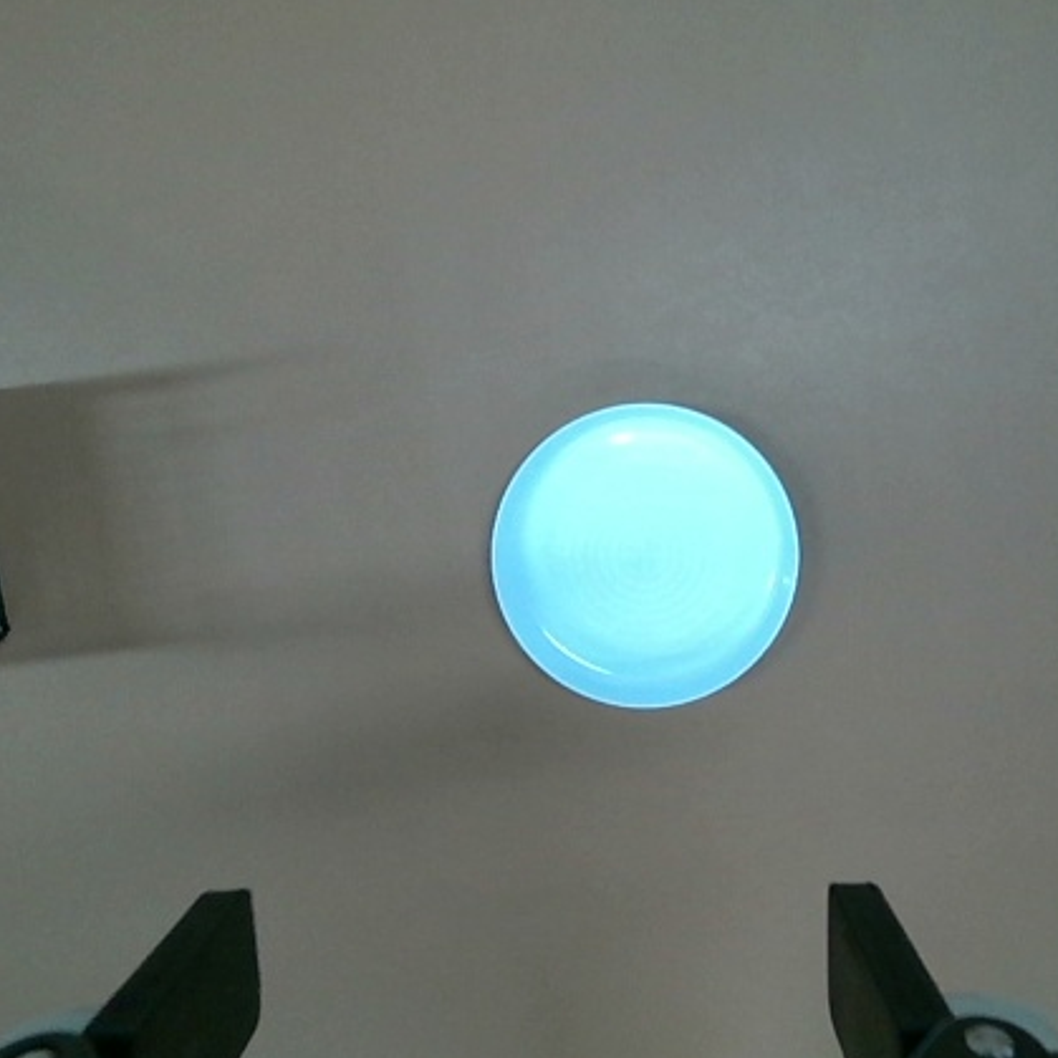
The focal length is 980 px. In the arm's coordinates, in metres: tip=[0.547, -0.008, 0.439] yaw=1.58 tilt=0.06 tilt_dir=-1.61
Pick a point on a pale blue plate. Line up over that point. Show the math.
Pale blue plate: pixel (642, 559)
Where the gripper would land: (622, 565)
Offset right in the image: about 0.012 m
Offset up in the image: about 0.005 m
Image right, in the arm's axes = (cos(yaw), sin(yaw)) = (cos(1.58), sin(1.58)) = (-0.009, 1.000)
Image up, in the arm's axes = (-sin(yaw), cos(yaw)) = (-1.000, -0.009)
Move = offset right * image right + offset up * image up = 0.012 * (-0.009, 1.000) + 0.005 * (-1.000, -0.009) = (-0.005, 0.012) m
Target = tip + move = (0.547, -0.008) + (-0.005, 0.012) = (0.542, 0.004) m
Distance to move = sqrt((-0.005)^2 + 0.012^2) = 0.013 m
Already lined up (within 0.02 m)? 0.013 < 0.02, so yes
